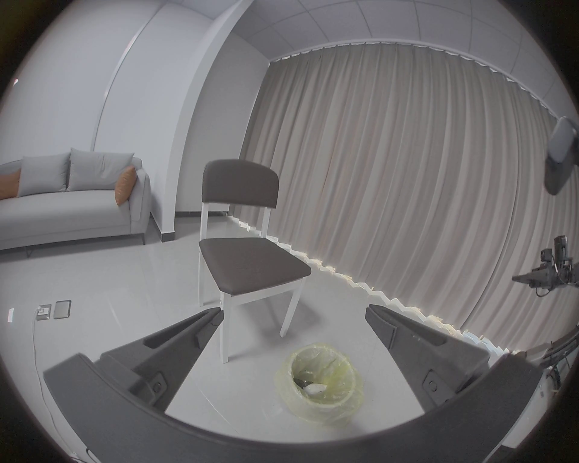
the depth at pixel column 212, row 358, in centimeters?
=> 51.8
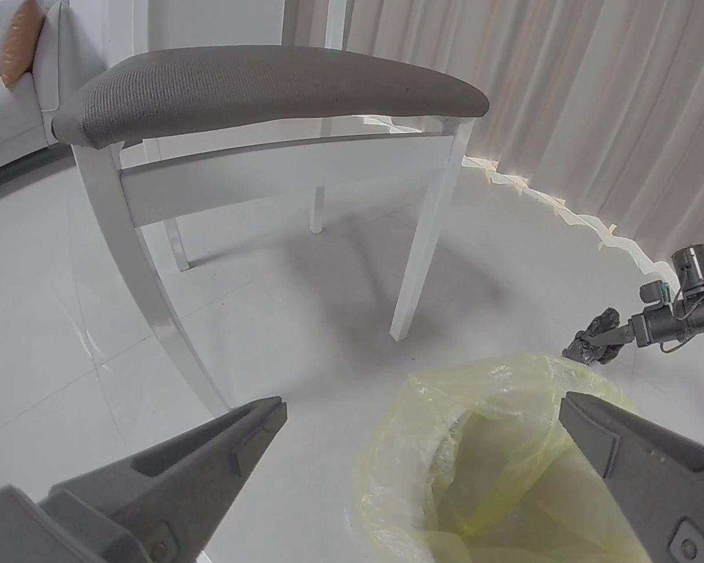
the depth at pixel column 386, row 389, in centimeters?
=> 50.0
